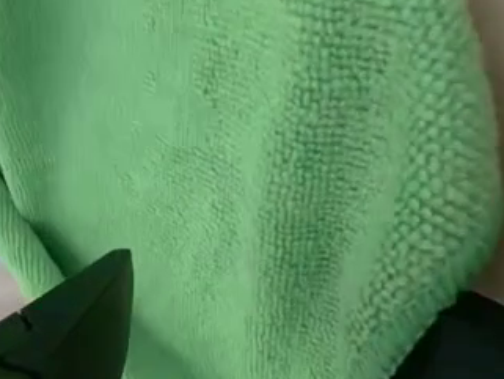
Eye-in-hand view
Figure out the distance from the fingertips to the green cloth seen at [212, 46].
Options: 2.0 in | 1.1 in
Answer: 2.0 in
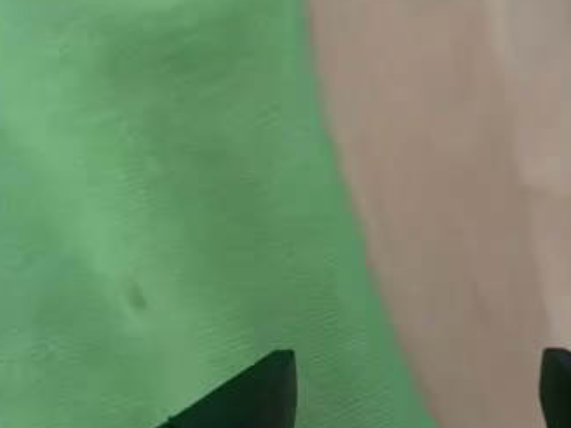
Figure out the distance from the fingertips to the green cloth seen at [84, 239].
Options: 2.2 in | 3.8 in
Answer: 3.8 in
